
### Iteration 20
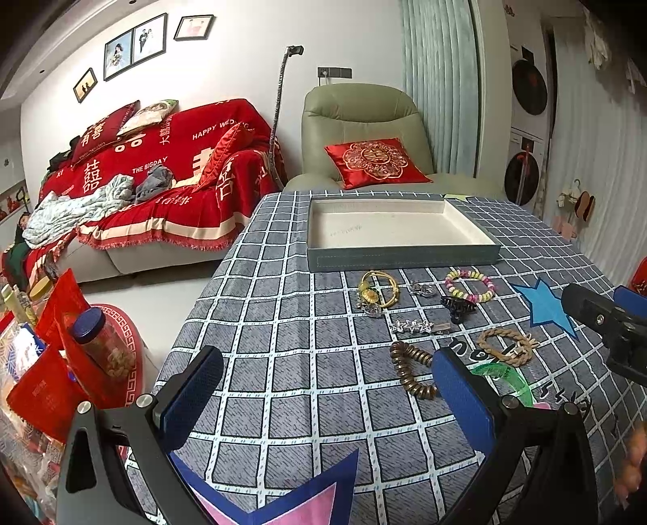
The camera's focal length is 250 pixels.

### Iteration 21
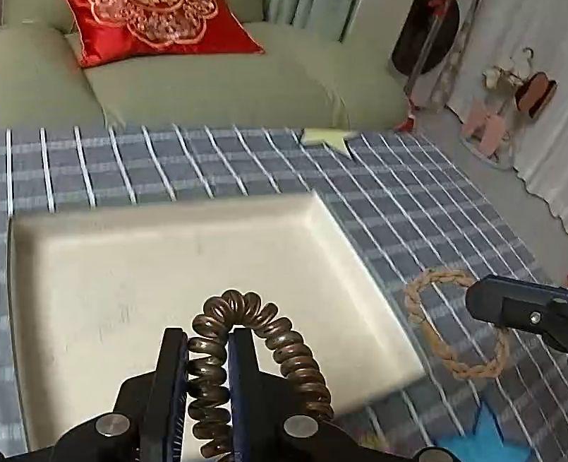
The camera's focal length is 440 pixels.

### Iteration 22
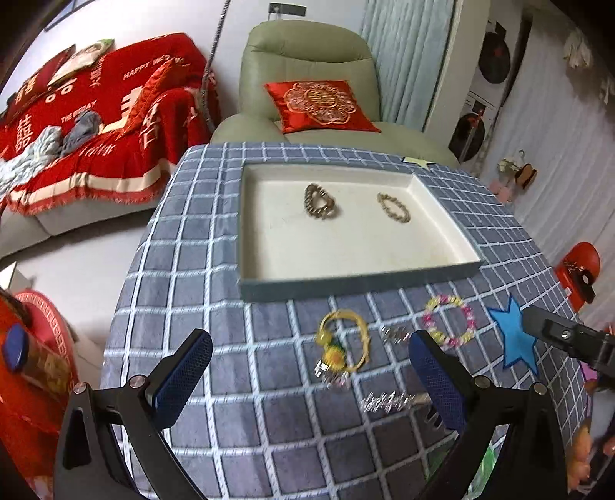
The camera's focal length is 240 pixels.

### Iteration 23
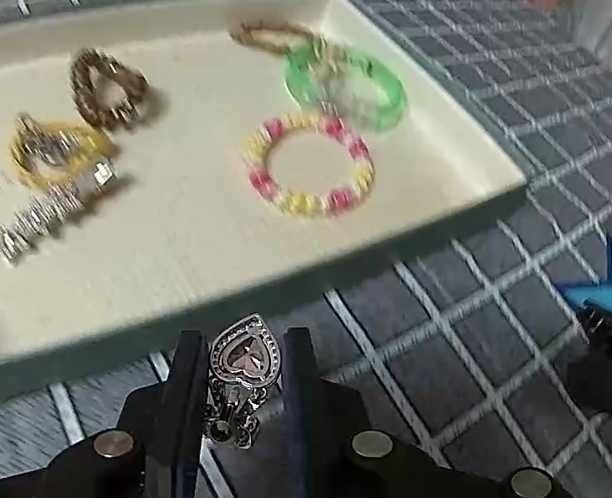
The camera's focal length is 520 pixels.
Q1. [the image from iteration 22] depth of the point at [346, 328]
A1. approx. 204 mm

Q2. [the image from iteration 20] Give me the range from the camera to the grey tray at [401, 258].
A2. approx. 313 mm

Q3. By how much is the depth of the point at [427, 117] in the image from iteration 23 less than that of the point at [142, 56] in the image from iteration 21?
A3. 502 mm

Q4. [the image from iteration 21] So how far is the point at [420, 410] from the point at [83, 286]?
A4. approx. 290 mm

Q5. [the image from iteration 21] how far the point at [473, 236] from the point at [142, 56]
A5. approx. 705 mm

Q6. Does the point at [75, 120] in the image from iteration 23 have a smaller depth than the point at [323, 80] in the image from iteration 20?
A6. yes

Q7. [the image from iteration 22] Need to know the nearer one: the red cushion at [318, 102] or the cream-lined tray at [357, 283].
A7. the cream-lined tray

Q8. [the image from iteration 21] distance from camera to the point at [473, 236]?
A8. approx. 543 mm

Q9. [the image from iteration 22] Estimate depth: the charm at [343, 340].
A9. approx. 196 mm

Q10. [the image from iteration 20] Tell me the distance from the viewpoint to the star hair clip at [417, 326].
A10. approx. 235 mm

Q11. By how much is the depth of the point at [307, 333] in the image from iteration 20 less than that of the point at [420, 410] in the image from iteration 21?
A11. 90 mm

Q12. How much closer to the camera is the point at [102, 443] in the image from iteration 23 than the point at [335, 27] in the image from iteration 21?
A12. 1173 mm

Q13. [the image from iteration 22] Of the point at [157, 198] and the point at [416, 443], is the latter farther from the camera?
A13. no

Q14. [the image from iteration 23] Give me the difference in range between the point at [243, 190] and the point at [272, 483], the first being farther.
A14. approx. 73 mm

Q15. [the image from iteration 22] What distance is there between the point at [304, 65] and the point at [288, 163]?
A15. approx. 1033 mm

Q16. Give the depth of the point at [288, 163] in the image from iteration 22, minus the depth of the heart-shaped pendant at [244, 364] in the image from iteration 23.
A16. 194 mm

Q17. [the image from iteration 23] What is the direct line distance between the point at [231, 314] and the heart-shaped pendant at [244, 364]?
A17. approx. 56 mm

